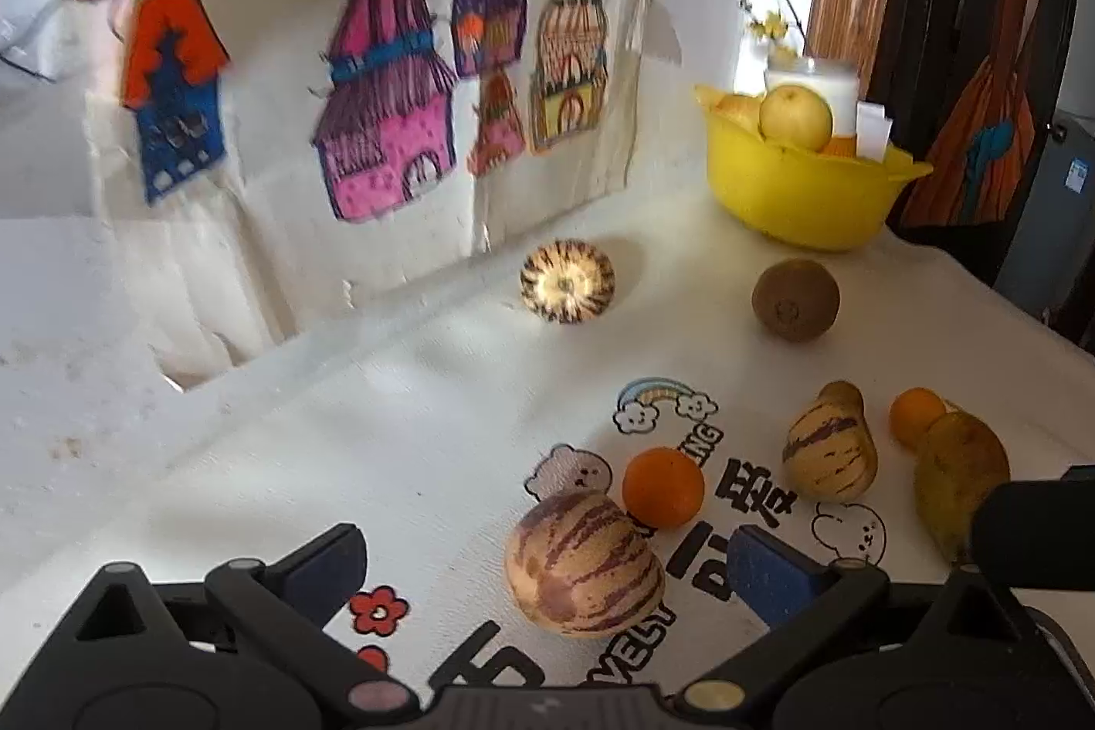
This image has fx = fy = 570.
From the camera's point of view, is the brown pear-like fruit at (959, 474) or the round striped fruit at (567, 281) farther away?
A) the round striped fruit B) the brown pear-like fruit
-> A
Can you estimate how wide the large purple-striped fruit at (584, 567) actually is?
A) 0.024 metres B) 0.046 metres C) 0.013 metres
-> B
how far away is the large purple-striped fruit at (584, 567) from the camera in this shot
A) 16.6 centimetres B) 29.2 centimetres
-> A
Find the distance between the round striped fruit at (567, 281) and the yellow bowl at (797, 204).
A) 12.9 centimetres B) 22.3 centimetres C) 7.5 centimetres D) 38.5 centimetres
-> B
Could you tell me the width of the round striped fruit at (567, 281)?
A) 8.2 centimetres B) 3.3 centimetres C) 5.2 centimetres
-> C
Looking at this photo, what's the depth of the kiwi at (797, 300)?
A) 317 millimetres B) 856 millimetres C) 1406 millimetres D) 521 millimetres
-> A
